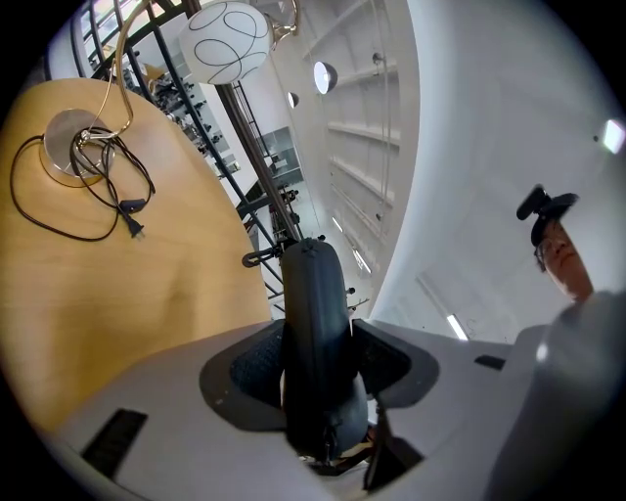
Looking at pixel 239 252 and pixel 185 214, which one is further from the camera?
pixel 239 252

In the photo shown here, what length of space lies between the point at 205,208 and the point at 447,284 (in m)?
4.082

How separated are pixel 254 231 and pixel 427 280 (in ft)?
18.279

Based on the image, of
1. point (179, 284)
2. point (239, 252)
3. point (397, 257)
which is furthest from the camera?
point (397, 257)

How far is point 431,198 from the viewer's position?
1510 millimetres

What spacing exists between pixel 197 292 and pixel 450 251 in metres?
3.599

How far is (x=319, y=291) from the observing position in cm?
8.4

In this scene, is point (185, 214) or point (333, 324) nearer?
point (333, 324)

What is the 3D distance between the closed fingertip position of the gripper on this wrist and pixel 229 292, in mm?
456

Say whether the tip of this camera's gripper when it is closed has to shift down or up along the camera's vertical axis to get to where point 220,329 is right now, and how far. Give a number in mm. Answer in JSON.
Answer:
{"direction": "down", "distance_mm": 161}

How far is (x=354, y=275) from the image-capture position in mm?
6058

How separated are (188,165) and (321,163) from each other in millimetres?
6385

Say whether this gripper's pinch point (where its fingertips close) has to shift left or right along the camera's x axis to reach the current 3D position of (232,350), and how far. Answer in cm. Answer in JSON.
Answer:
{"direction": "left", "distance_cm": 4.3}

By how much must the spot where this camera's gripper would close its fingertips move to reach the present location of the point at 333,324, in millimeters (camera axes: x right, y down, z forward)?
(3, -11, -30)

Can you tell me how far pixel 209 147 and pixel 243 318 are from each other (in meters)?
0.906

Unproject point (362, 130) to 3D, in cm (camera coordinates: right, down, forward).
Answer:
(129.8, -324.0, 325.4)

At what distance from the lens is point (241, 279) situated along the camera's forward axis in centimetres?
56.3

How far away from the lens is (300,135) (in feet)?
15.722

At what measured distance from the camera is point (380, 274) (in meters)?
2.796

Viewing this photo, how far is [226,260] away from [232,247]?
0.103 metres

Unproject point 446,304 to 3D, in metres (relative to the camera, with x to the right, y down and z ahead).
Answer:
(3.162, 1.307, 2.724)

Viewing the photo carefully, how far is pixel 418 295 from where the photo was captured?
12.168 ft

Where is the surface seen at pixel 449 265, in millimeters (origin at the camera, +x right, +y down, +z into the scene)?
(2797, 319, 2430)

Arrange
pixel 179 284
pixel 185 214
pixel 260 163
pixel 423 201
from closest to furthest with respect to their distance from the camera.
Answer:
pixel 179 284, pixel 185 214, pixel 260 163, pixel 423 201

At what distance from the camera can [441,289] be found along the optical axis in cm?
281.6

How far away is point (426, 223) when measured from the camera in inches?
74.20

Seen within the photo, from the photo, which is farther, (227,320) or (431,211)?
(431,211)
